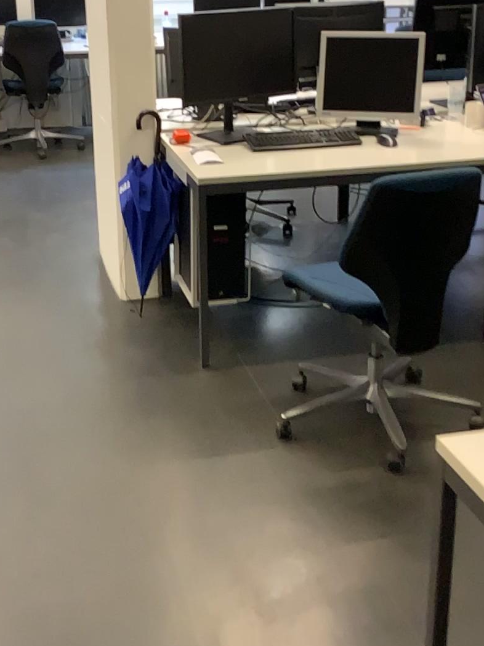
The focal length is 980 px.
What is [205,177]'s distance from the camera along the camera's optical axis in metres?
3.51

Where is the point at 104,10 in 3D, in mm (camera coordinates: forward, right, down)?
(3824, -550, -1243)

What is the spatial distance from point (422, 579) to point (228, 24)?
2.35 m

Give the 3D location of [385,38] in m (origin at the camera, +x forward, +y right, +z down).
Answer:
(3.95, 0.59, -1.16)

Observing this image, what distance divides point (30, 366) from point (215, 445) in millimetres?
904

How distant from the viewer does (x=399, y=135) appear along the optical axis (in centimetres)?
392

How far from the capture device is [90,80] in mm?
4011

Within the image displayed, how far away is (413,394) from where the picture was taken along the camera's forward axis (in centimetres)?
344

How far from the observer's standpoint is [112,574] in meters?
2.52

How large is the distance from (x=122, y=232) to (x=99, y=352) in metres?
0.62

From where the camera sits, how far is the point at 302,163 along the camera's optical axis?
3531 mm

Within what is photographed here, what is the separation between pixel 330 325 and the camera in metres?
3.94

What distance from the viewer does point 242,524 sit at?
8.95ft

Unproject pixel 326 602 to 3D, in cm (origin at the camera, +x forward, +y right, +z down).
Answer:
(242, 20, 67)

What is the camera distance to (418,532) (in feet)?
8.82
